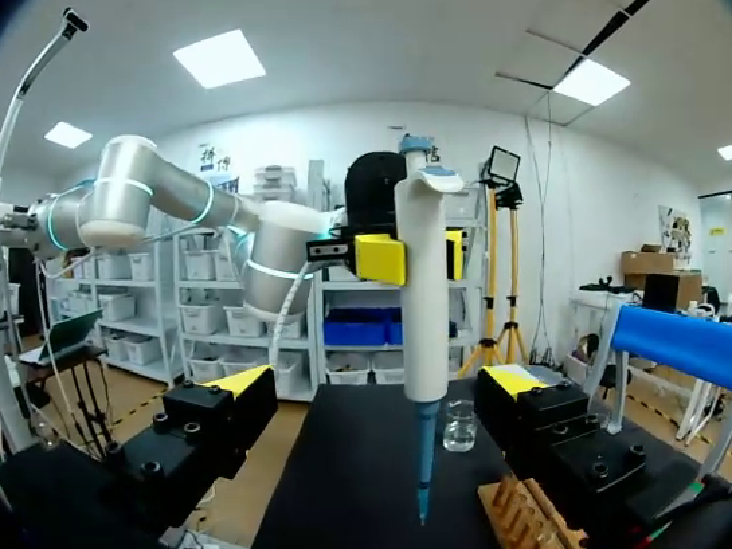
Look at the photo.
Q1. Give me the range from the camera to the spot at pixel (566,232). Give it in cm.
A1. 233.8 cm

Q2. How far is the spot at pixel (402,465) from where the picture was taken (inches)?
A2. 15.6 in

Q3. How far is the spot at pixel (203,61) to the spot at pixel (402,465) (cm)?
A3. 253.2 cm

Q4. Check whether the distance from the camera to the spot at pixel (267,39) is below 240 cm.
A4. Yes

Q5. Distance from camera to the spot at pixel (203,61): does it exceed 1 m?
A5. Yes

